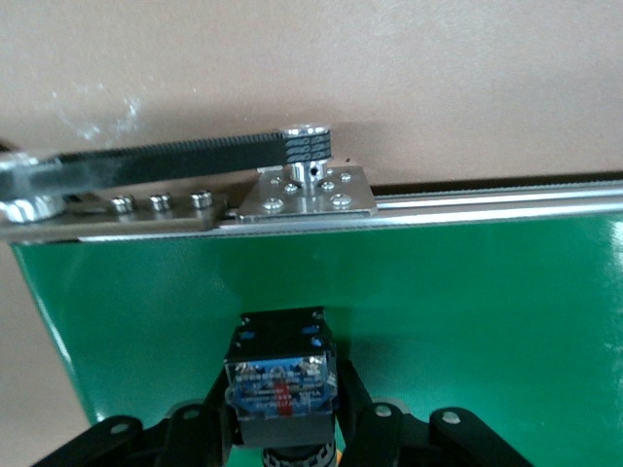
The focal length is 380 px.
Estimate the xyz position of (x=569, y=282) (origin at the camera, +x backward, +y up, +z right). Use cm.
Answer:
(-13.6, -1.6, 9.3)

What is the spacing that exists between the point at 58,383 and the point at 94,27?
0.722 ft

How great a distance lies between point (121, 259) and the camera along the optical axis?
5.24 inches

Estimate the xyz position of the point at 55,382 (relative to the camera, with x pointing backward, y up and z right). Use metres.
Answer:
(-0.248, -0.096, -0.172)

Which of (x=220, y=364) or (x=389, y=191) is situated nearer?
(x=220, y=364)

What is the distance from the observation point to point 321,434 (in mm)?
128

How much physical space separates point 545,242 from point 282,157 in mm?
99

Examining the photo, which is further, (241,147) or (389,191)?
(389,191)

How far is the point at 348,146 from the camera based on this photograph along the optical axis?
0.184m

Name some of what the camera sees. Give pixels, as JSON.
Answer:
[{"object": "transparent relay", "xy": [280, 381]}]

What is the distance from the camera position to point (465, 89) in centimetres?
17.3

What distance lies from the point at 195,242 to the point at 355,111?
0.322 ft

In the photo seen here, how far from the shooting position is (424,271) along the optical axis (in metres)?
0.134

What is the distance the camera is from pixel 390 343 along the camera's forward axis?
0.146 m

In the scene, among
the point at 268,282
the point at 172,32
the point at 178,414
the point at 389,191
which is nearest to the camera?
the point at 178,414

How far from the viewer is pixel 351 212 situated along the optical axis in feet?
0.420

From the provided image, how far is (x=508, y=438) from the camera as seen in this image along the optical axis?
0.167m

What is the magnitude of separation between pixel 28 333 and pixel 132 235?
0.541ft
